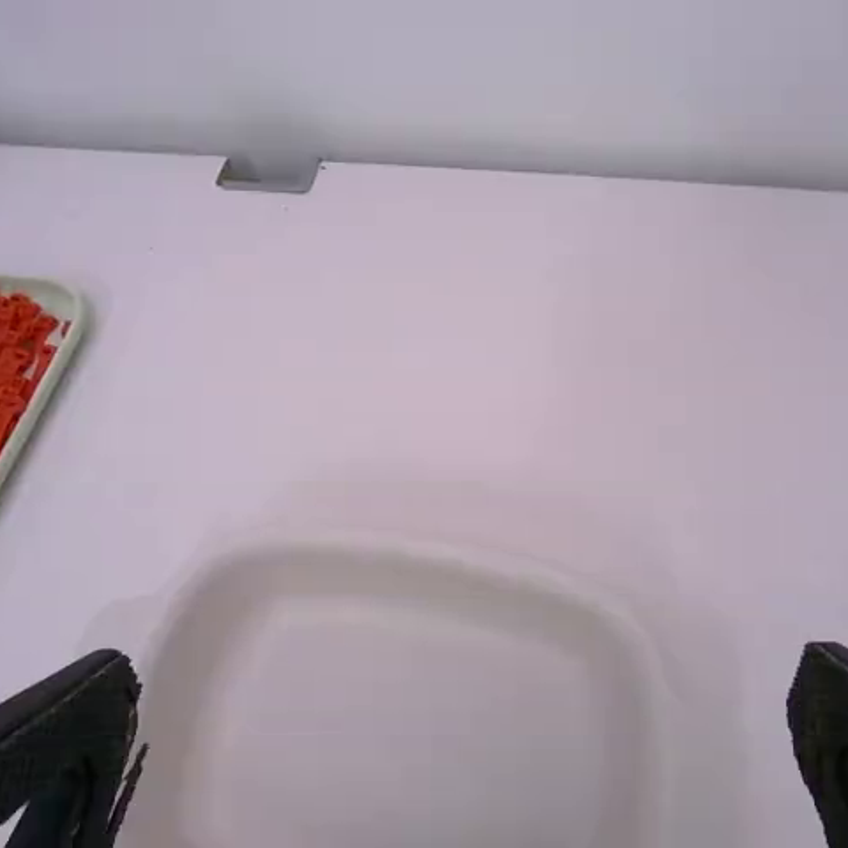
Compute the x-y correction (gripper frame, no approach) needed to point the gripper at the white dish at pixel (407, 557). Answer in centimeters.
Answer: left 2.4 centimeters / down 9.1 centimeters
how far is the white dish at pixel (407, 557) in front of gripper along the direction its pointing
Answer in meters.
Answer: 0.155 meters
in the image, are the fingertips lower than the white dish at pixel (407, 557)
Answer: yes
